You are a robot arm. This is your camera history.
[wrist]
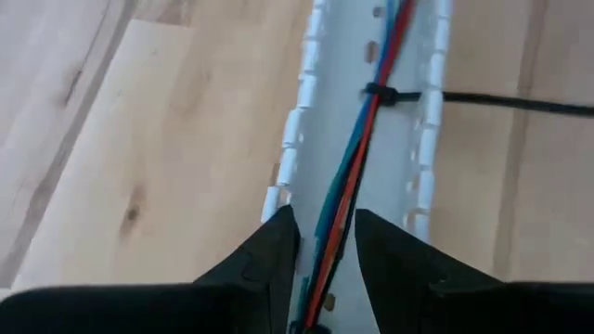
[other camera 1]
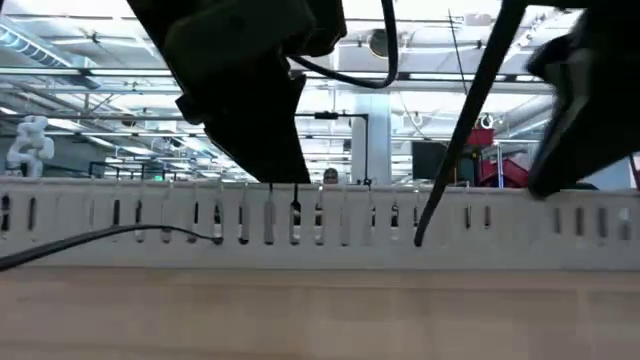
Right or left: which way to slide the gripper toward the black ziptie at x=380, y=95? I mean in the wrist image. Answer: right
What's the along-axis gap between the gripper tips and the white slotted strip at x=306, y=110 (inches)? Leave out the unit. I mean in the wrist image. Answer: 1.5
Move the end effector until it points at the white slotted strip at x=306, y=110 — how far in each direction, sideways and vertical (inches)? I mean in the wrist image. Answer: 0.3 to the left, 1.4 up
